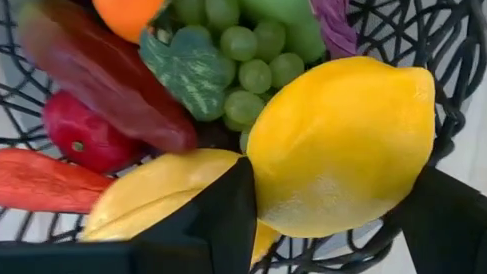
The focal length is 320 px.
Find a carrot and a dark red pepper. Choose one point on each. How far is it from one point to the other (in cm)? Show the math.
Carrot: at (37, 181), depth ≈ 19.4 cm
Dark red pepper: at (96, 70), depth ≈ 17.6 cm
Offset across the image ≈ 8.1 cm
Depth offset = 19.4 − 17.6 = 1.8 cm
Straight-line distance = √(offset across the image² + depth offset²) = √(8.1² + 1.8²) = 8.3 cm
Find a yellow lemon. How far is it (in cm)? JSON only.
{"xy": [340, 145], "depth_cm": 8.5}
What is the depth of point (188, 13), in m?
0.171
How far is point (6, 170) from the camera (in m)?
0.193
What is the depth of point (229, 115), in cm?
17.6
